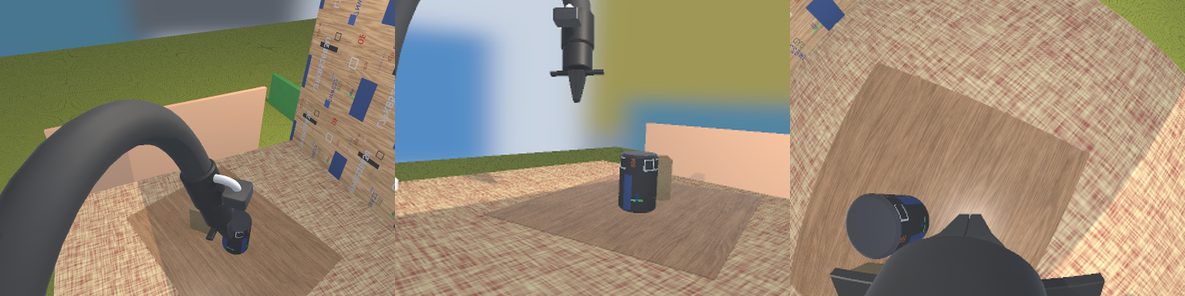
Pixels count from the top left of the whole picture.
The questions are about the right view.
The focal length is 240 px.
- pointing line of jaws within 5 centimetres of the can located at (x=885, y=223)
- no
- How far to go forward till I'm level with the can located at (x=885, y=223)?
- 3.6 inches
